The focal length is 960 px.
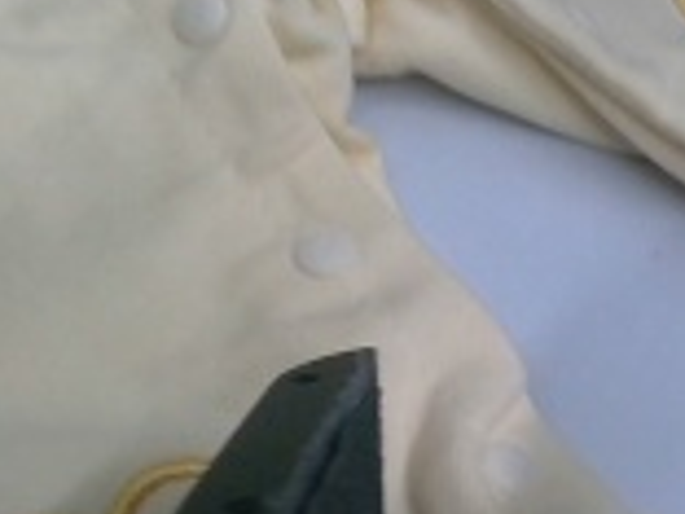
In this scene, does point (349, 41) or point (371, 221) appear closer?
point (371, 221)

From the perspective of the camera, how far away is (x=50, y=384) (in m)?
0.135

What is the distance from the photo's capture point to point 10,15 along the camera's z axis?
0.163 meters

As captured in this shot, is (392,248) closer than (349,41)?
Yes

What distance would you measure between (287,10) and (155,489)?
0.281 ft

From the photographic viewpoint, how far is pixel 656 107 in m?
0.180

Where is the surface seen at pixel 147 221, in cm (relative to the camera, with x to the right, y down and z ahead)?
(-2.8, -0.5, 15.2)

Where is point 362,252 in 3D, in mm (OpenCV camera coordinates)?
(4, -1, 151)

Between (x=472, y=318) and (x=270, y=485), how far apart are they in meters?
0.064

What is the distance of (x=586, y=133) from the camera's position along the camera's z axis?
19.2cm

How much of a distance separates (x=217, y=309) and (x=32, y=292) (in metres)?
0.024

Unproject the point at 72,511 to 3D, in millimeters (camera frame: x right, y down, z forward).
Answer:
(-32, 31, 123)

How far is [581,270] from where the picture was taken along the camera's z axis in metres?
0.178

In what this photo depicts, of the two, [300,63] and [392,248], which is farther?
[300,63]

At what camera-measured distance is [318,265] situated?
15.1 centimetres

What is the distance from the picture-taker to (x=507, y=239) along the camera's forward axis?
17.8 centimetres

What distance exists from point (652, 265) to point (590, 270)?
1.4cm

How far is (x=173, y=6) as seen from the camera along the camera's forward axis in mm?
171

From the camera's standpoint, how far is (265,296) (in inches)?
5.88

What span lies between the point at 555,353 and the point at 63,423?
8.2cm
